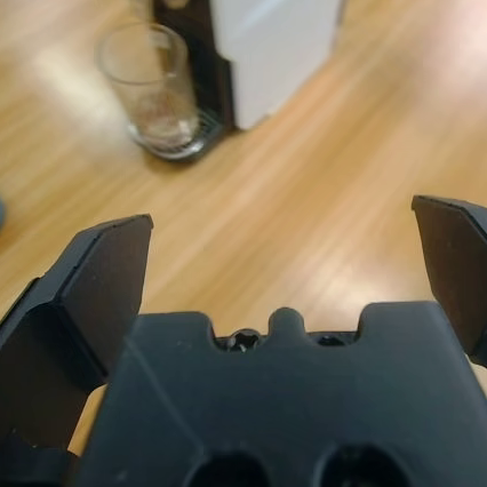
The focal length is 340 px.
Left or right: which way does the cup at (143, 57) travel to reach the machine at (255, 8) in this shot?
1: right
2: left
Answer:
1
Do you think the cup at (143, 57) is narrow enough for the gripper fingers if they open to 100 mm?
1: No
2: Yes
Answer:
2
